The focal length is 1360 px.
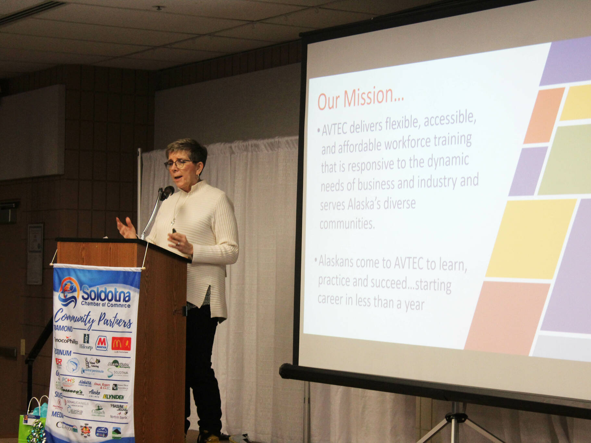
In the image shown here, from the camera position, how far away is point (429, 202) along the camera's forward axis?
5.42 meters

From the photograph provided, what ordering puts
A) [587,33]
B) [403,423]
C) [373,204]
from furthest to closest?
[403,423] > [373,204] > [587,33]

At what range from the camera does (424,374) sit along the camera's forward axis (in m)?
5.38

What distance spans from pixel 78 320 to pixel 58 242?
1.51 feet

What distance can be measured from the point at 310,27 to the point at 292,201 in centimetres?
119

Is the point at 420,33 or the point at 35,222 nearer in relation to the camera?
the point at 420,33

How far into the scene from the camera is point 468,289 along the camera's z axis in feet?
17.0

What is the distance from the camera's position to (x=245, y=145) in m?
8.94

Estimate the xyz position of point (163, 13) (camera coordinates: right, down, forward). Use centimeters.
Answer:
(-79, -125, 821)

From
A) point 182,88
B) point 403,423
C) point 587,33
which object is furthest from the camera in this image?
point 182,88

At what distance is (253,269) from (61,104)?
299 cm

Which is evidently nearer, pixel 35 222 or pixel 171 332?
pixel 171 332

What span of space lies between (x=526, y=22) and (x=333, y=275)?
1477 millimetres

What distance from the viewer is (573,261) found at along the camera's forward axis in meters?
4.75

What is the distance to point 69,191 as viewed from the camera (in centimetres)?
1076

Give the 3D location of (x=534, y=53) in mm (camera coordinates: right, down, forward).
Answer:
(878, -619, 5007)

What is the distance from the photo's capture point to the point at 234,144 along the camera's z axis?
9091 mm

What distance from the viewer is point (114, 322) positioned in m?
5.58

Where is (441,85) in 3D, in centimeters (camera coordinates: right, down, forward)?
(58, -54, 542)

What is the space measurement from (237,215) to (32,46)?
2233 mm

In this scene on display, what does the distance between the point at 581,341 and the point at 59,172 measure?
6.76 metres

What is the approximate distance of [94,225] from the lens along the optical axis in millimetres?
10862

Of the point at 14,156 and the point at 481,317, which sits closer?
the point at 481,317
